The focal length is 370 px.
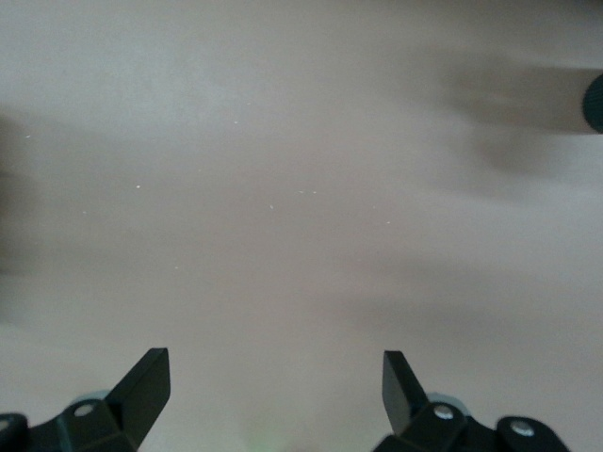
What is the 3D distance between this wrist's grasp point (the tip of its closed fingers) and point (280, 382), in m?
0.544

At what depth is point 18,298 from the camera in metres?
0.633

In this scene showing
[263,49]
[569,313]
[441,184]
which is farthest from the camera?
[569,313]

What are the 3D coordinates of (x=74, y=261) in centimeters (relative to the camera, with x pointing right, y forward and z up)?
(-39.2, 61.8, -5.8)

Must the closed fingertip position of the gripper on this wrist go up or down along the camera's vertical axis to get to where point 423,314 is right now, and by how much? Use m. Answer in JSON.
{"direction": "down", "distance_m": 0.092}

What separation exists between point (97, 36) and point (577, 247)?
83.8 centimetres

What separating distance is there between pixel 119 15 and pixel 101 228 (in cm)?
33.2

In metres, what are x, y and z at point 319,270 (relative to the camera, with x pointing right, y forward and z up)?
(0.027, 0.617, -0.073)

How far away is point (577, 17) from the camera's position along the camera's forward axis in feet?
1.759

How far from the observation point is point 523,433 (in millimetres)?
94

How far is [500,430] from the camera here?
9.8 cm

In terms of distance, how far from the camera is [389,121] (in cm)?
56.8

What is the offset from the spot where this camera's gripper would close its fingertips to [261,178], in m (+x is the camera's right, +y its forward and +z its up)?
(-0.057, 0.424, 0.139)

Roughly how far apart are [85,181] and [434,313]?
62.7 centimetres

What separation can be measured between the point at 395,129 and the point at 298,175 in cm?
16.8

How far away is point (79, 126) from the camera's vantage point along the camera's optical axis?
0.574m

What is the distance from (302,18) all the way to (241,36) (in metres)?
0.096

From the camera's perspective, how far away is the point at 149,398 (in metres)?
0.131

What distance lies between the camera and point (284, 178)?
0.587 metres

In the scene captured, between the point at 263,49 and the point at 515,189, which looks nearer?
the point at 263,49

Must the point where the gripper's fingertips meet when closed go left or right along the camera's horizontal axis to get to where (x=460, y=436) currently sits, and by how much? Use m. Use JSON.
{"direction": "right", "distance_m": 0.053}

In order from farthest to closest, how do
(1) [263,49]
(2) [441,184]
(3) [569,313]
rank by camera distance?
(3) [569,313] → (2) [441,184] → (1) [263,49]

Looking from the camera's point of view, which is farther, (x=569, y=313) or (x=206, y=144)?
(x=569, y=313)

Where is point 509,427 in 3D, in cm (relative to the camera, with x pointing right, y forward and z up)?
(5.5, 9.7, -5.4)

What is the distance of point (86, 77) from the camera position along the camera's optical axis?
560 millimetres

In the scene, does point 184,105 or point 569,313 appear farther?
point 569,313

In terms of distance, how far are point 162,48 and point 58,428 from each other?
57.5 cm
